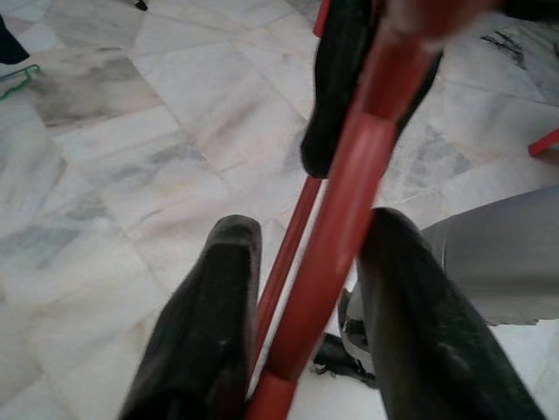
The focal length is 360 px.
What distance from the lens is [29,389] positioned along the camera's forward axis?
27.07 inches

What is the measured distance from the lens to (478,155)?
106.6 cm

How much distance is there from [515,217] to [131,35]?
1279 mm

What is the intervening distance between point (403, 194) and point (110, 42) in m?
1.04

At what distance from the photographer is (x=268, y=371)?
0.07m

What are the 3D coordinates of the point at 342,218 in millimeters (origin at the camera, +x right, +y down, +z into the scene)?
(11, 2, 67)

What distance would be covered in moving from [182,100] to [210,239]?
107.3 centimetres

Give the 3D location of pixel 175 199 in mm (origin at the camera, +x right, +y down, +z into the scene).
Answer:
(-275, -24, 907)

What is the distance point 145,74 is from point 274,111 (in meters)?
0.42

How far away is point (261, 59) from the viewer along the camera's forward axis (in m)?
1.17

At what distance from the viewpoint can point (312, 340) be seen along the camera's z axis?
2.82 inches

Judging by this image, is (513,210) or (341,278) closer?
(341,278)

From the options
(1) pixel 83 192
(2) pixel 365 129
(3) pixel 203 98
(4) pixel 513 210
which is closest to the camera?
(2) pixel 365 129

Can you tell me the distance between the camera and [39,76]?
104.8 centimetres

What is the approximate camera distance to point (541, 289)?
0.23m

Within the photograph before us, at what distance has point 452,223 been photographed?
0.29 metres

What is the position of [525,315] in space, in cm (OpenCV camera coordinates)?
(17.2, 7.6, 24.8)

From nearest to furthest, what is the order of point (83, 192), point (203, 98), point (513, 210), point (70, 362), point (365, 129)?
point (365, 129), point (513, 210), point (70, 362), point (83, 192), point (203, 98)

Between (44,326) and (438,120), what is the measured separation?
1.20m

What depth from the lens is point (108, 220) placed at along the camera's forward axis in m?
0.86

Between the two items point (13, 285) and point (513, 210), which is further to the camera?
point (13, 285)

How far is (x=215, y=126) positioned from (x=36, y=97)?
52.4 centimetres

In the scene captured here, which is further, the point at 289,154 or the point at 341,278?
the point at 289,154
